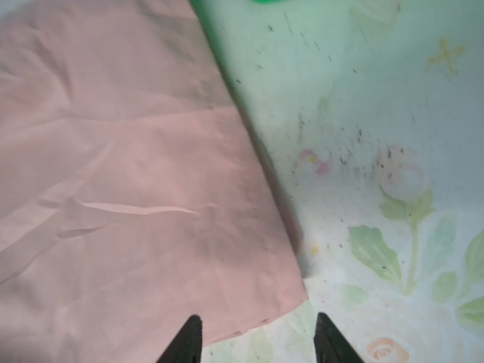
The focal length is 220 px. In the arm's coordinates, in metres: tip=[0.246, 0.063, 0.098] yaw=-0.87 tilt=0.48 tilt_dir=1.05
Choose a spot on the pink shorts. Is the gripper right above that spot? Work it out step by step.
Pink shorts: pixel (91, 167)
Spot straight below the gripper: (270, 260)
Gap right in the image ≈ -0.144 m
Gap up in the image ≈ 0.074 m
Image right, in the arm's axes = (cos(yaw), sin(yaw)) = (cos(-0.87), sin(-0.87)) = (0.645, -0.764)
Image up, in the arm's axes = (-sin(yaw), cos(yaw)) = (0.764, 0.645)
Move = gap right · image right + gap up · image up = -0.144 · (0.645, -0.764) + 0.074 · (0.764, 0.645) = (-0.036, 0.158) m
Goal = tip + move = (0.246, 0.063) + (-0.036, 0.158) = (0.210, 0.221) m
Length of the move = √((-0.036)² + 0.158²) = 0.162 m
Lined up (within 0.02 m)? 0.162 ≥ 0.02, so no
